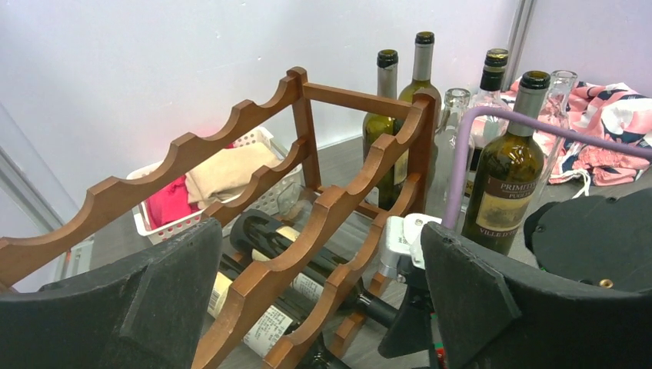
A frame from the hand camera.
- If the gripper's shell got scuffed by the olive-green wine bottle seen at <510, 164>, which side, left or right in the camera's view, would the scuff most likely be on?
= right
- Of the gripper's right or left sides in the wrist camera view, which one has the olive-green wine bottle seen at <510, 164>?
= right
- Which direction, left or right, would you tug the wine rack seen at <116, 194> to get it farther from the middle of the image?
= left
